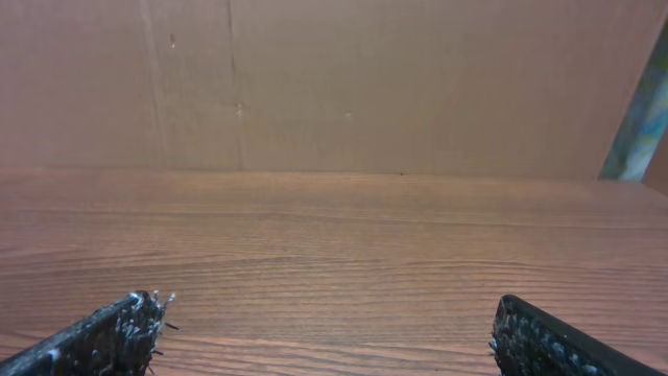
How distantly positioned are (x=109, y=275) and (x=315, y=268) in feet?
0.754

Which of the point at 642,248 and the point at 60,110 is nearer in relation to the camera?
the point at 642,248

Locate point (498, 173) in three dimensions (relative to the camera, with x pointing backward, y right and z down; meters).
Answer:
(-0.616, 0.305, -0.023)

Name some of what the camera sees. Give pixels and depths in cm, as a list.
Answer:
- table (334,240): 43.4 cm
- brown board (334,83): 56.4 cm

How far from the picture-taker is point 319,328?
1.017ft

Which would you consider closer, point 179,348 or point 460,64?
point 179,348

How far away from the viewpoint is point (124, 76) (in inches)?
22.62

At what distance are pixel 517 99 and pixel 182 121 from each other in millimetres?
578

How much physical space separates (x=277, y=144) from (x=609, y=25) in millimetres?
555

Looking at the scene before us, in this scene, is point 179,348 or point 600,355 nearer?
point 600,355

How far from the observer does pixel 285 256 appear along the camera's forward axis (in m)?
0.405

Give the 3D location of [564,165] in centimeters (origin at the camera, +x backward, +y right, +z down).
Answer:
(-60.4, 41.9, -3.7)

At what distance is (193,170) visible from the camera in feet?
2.064

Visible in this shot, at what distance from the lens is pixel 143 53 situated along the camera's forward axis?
558mm

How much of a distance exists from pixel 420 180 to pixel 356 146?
0.417ft

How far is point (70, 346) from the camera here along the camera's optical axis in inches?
2.49

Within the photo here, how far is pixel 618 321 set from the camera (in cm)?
31.7

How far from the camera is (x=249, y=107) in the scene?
1.926ft
